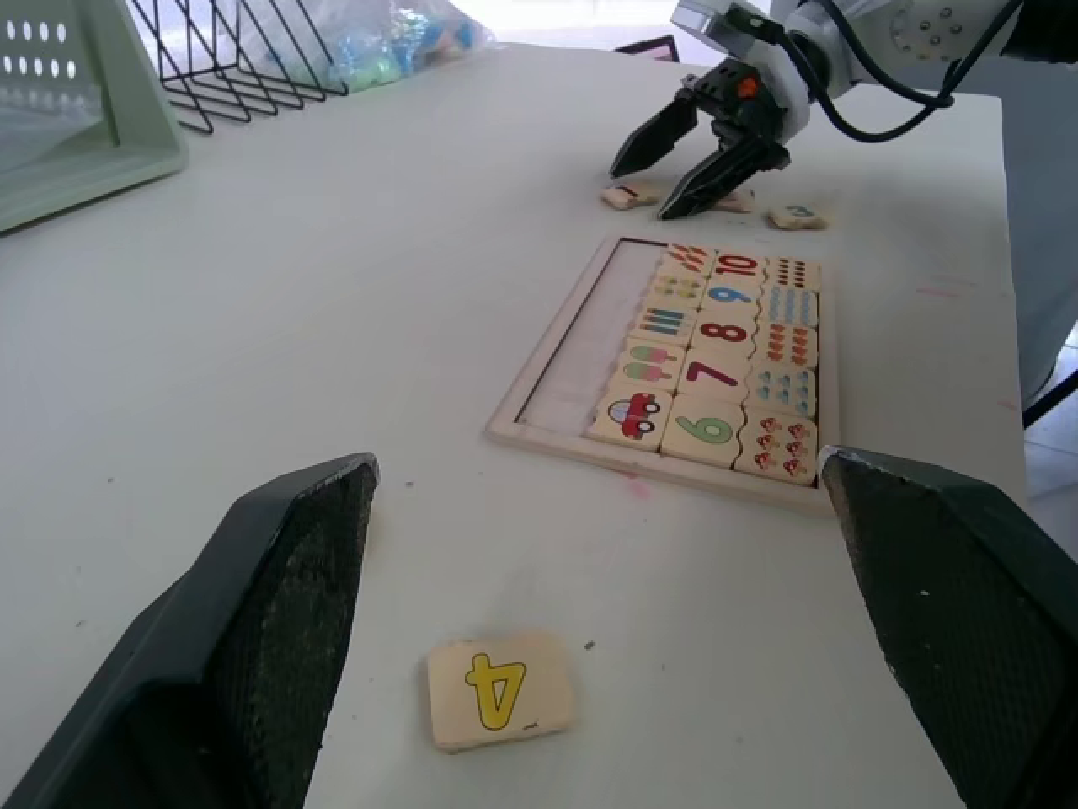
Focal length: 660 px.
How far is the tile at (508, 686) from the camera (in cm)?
16.5
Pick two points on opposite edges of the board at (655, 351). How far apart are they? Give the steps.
True span ≈ 12.8 cm
Endpoints: (549, 327), (838, 393)
Apparent span = √((838 − 549)² + (393 − 327)²) = 296 px
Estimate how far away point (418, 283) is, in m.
0.34
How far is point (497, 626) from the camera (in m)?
0.19
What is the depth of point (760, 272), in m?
0.35
